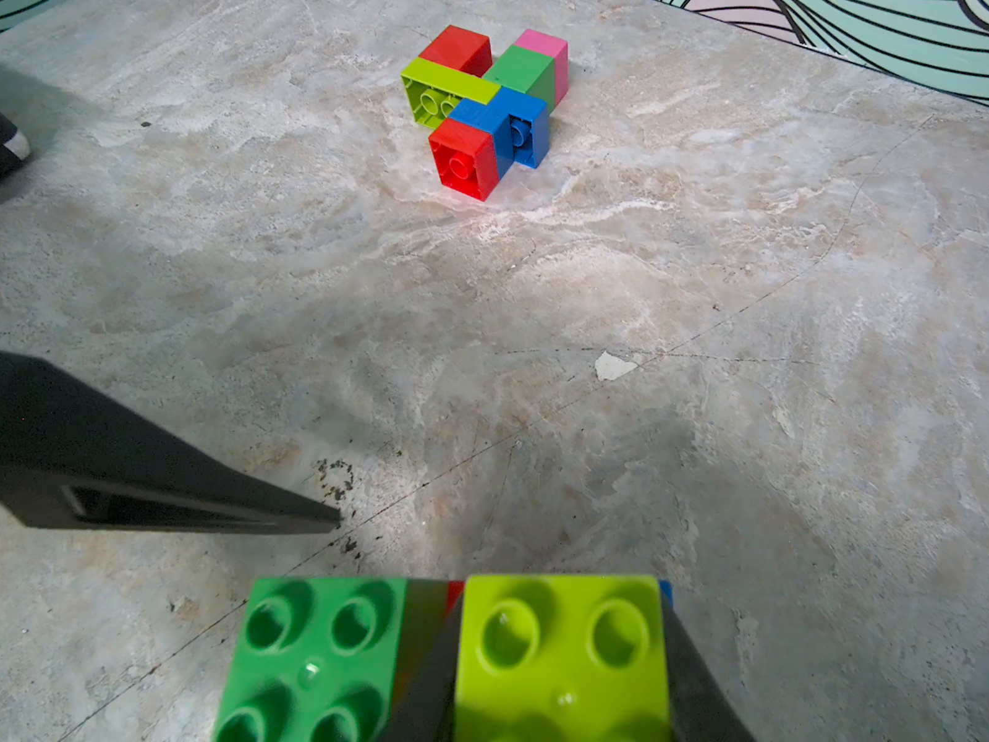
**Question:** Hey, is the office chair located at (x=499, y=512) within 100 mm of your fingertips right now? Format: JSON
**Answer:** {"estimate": null}

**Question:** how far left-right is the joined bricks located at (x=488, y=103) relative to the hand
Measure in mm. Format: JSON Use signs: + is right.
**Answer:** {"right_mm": -42}

